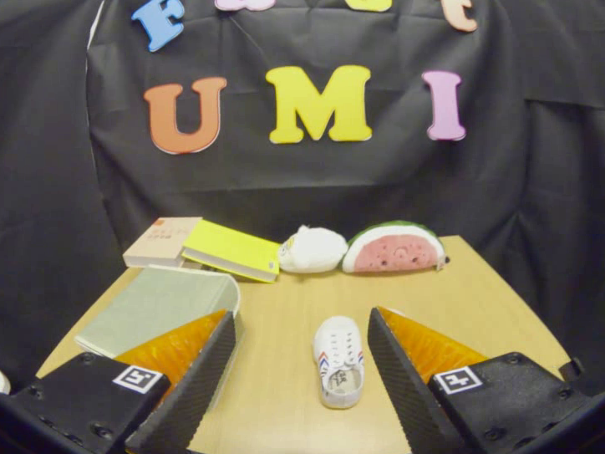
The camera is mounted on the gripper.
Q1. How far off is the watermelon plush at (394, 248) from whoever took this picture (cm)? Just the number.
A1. 66.9

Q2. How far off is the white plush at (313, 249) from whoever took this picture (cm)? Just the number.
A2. 68.6

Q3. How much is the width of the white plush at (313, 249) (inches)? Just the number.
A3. 7.1

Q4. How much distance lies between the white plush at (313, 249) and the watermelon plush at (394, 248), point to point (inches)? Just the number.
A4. 8.3

